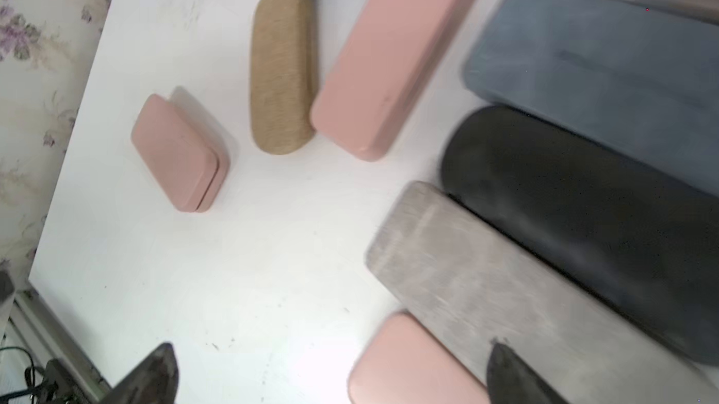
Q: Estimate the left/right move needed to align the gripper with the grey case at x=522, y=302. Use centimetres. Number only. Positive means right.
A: 10.2
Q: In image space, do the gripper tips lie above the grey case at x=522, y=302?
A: no
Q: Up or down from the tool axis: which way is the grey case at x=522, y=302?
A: down
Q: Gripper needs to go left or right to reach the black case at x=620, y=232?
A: right
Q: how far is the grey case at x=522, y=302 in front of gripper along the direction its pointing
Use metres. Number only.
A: 0.069
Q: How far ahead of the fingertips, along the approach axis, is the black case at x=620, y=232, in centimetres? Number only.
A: 7.2
